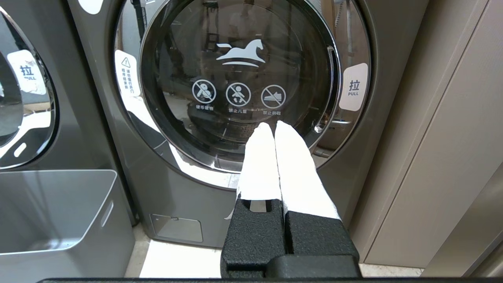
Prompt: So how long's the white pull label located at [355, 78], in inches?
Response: It's about 3.7 in long.

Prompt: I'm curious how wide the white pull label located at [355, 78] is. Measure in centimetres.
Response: Something like 4.9 cm.

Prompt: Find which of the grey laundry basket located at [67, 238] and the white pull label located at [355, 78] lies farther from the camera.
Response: The grey laundry basket is the more distant one.

